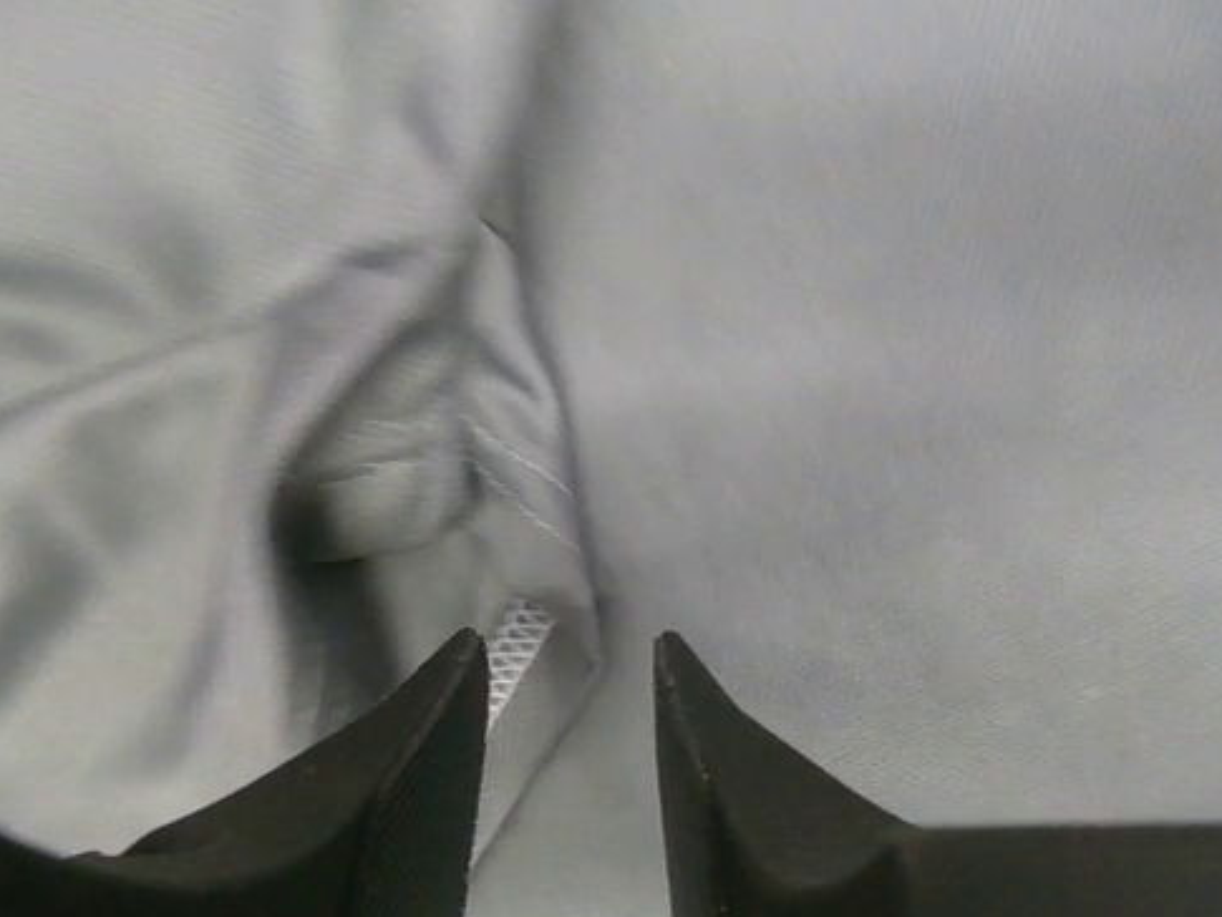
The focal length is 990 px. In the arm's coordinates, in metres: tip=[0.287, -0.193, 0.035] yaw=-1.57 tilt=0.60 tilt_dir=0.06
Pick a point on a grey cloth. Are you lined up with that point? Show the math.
Grey cloth: at (883, 301)
Where the gripper would land, going straight down: (574, 612)
Error right in the picture: about 0.048 m
Error up in the picture: about 0.051 m
Picture right, in the arm's axes = (cos(yaw), sin(yaw)) = (cos(-1.57), sin(-1.57)) = (0.001, -1.000)
Picture up, in the arm's axes = (-sin(yaw), cos(yaw)) = (1.000, 0.001)
Move = error right * picture right + error up * picture up = 0.048 * (0.001, -1.000) + 0.051 * (1.000, 0.001) = (0.051, -0.048) m
Target = tip + move = (0.287, -0.193) + (0.051, -0.048) = (0.338, -0.241) m
Distance to move = sqrt(0.051^2 + (-0.048)^2) = 0.070 m
Lined up (within 0.02 m)? 0.070 >= 0.02, so no
